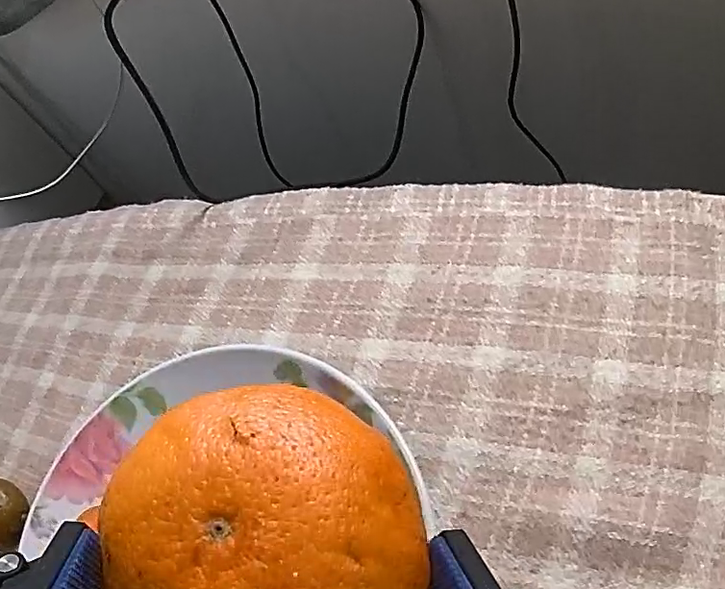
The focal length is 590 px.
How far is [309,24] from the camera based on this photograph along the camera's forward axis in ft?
1.228

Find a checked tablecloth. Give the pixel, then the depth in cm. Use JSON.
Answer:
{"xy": [687, 403], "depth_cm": 18.7}

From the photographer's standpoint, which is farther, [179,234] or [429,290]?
[179,234]

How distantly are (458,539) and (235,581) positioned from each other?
0.146 feet

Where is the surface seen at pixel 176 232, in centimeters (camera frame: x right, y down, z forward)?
(-10.8, -3.9, 33.6)

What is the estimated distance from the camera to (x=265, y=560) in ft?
0.306

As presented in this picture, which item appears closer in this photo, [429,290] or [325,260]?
[429,290]

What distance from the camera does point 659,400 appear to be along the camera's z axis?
191 mm

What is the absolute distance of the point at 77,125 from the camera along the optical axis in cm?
54.3

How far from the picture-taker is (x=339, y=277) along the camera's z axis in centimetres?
27.3

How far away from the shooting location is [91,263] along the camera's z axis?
1.138ft

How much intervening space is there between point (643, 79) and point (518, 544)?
0.290 metres

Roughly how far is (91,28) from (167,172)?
182mm

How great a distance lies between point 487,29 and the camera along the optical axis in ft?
1.119

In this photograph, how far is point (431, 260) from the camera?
0.261m

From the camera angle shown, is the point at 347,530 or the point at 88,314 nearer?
the point at 347,530

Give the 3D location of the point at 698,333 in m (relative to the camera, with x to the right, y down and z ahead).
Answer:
(0.128, 0.010, 0.198)

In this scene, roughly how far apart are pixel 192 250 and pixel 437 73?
202mm
